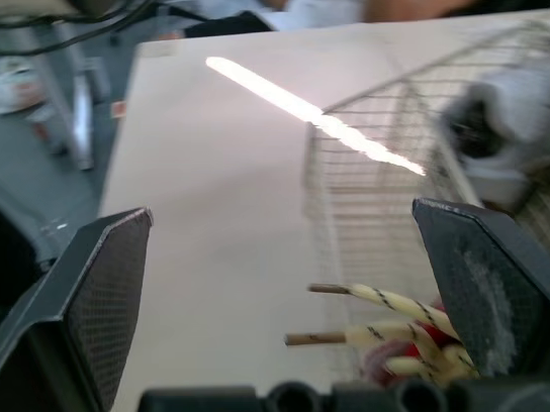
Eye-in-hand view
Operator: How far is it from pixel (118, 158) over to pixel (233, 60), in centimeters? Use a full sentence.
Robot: The distance of pixel (118, 158) from pixel (233, 60) is about 24.8cm.
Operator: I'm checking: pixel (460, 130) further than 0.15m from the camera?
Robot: yes
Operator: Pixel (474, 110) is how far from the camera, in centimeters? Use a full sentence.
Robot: The estimated depth of pixel (474, 110) from the camera is 21.0cm.
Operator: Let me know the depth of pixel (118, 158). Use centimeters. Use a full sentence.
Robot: The distance between the lens and pixel (118, 158) is 44.7cm.
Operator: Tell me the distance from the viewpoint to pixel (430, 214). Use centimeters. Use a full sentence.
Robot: In camera coordinates, pixel (430, 214) has a depth of 10.1cm.
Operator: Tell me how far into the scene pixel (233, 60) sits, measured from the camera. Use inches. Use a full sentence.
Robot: The depth of pixel (233, 60) is 23.2in.
